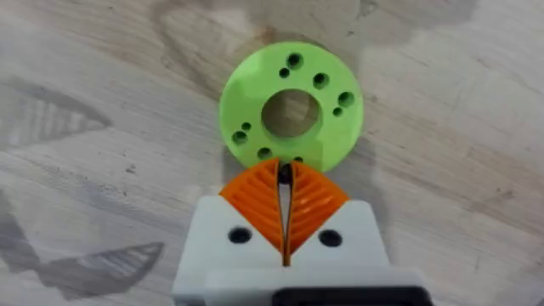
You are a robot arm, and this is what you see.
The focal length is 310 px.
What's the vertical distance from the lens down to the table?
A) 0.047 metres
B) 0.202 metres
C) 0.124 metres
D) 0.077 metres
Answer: B
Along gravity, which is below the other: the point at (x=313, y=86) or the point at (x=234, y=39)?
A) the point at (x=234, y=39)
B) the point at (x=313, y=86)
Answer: A
